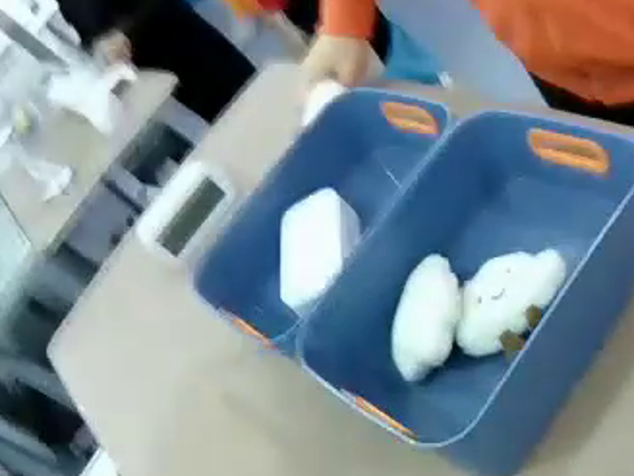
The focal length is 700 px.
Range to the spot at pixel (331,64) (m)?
Estimated at 0.889 metres.
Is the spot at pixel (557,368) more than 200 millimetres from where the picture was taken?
Yep.
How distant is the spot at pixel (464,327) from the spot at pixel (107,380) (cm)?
56.6 centimetres or so.
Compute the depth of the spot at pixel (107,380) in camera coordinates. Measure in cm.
It's 91.7 centimetres away.
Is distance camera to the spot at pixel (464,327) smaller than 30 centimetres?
Nope.
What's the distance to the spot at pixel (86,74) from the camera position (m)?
I'd estimate 2.263 metres.
